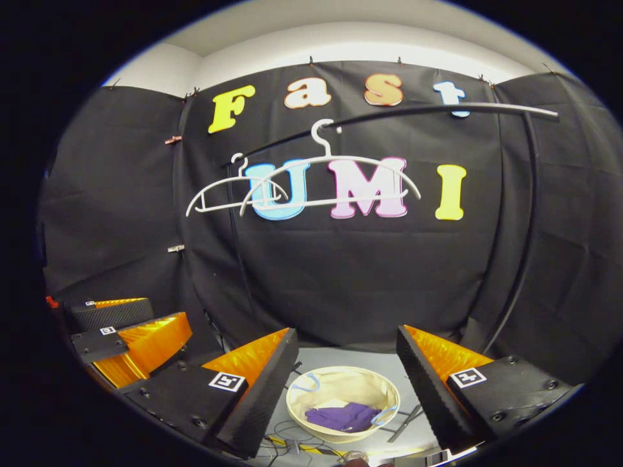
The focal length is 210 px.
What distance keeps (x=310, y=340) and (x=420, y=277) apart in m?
0.810

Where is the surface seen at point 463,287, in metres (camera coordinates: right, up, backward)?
(0.836, -0.342, -0.900)

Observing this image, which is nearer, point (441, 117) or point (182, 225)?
point (441, 117)

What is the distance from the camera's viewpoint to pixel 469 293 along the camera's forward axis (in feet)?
2.966

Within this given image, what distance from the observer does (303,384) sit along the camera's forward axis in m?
0.546

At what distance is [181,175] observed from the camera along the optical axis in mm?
988

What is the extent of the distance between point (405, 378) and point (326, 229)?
1.135 meters

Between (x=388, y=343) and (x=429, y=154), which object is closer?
(x=429, y=154)

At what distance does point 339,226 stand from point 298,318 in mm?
656

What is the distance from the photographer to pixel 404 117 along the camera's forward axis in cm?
76.6

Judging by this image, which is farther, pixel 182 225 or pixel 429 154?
pixel 182 225

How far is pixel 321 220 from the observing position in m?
0.945

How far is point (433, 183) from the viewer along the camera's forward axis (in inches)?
31.97

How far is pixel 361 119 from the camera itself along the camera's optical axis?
12.16 inches

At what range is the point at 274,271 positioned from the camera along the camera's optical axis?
41.51 inches

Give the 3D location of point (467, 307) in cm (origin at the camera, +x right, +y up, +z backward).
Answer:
(93.3, -52.1, -93.2)

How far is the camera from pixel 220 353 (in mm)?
1240

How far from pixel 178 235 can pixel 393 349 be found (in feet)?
5.092

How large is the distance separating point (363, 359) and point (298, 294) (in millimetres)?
690

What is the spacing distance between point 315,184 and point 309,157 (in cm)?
14.8

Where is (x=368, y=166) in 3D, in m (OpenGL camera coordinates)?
(0.241, 0.334, -0.839)
